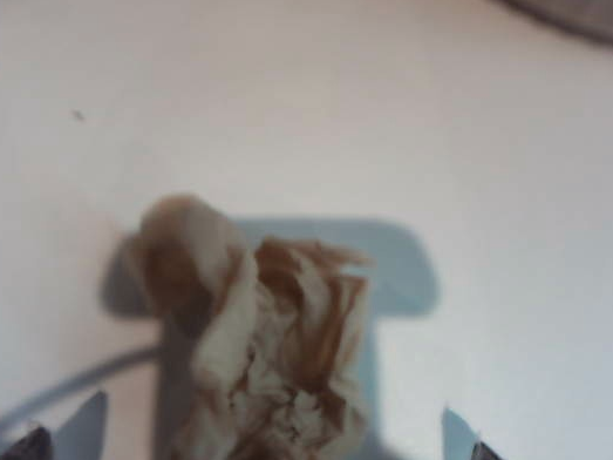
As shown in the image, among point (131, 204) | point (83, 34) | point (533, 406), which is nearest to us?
point (533, 406)

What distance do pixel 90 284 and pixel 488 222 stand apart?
10.3 cm

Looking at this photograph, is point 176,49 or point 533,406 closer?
point 533,406

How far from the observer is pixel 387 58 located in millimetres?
154

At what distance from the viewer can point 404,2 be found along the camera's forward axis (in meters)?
0.160

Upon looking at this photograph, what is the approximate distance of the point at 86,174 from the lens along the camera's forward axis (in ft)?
0.490

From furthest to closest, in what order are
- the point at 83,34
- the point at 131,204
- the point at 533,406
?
the point at 83,34
the point at 131,204
the point at 533,406

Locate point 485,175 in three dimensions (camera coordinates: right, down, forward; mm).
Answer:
(47, -14, 140)

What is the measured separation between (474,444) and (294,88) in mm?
103

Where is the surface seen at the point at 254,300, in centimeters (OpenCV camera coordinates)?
(-1.0, 1.3, 10.0)

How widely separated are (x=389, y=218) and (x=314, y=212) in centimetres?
2.0

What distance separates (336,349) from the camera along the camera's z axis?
0.345 ft

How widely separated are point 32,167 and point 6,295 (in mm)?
37

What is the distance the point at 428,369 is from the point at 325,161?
60 millimetres

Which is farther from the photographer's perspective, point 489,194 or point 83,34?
point 83,34

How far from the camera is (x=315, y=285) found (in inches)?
4.28

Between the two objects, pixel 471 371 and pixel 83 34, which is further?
pixel 83 34

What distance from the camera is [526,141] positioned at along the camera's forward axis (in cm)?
14.2

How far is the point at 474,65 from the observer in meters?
0.151

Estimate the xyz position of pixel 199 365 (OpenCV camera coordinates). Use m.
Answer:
(-0.018, 0.023, 0.089)

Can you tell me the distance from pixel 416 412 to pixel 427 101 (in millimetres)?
83

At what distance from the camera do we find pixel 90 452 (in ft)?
0.410

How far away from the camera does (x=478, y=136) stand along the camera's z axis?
0.144m
